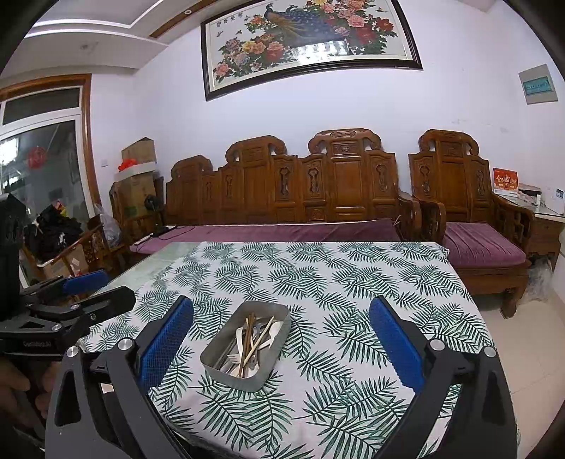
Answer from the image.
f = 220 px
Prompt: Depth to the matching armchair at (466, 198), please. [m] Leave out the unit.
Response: 1.10

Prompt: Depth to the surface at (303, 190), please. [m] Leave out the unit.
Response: 1.54

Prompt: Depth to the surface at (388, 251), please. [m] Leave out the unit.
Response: 0.74

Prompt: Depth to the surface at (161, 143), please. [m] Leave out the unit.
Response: 1.93

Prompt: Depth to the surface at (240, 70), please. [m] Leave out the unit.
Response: 1.40

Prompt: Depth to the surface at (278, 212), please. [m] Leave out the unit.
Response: 1.62

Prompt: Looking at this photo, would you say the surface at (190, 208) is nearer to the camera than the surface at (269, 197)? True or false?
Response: false

